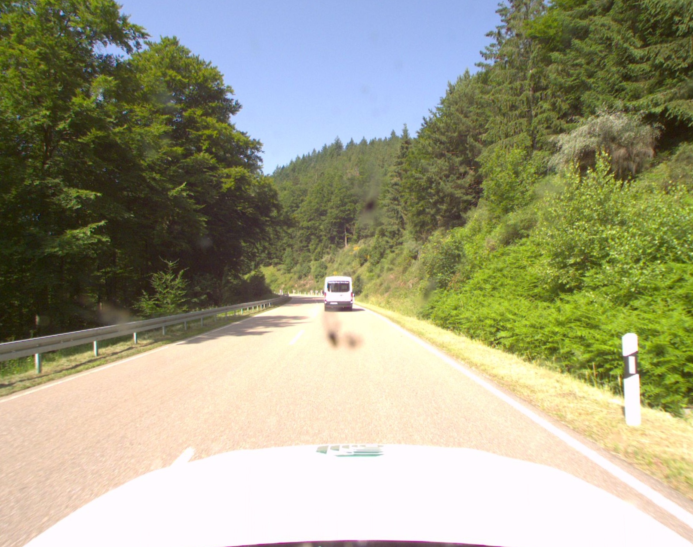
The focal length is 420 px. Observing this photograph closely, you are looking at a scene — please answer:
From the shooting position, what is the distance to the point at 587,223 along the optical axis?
10895mm

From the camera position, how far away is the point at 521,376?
275 inches

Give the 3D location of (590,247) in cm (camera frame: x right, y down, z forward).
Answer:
(643, -67, 1105)

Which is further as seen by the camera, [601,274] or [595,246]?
[595,246]

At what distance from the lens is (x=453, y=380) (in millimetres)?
6842

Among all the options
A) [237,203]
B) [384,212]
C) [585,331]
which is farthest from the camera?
[384,212]

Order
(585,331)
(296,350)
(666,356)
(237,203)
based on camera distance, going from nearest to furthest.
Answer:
(666,356), (585,331), (296,350), (237,203)

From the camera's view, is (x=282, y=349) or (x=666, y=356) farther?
(x=282, y=349)

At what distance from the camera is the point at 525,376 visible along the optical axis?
6.98 meters

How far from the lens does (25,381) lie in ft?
24.2

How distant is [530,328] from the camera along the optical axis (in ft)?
33.4

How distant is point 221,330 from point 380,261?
175ft

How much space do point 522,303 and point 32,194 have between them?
92.0 ft

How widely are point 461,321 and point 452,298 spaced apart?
232cm

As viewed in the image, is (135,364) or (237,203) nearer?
(135,364)

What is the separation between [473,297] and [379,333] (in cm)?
540

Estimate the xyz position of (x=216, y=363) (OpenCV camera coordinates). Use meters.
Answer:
(-2.77, 1.90, 8.80)

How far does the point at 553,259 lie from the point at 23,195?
28967mm

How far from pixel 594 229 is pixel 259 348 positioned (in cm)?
930

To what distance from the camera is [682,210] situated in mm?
10380

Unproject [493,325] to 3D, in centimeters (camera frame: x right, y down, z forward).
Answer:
(461, 162, 1307)

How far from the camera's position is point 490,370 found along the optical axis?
7569 mm

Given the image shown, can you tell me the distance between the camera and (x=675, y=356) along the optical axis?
624cm
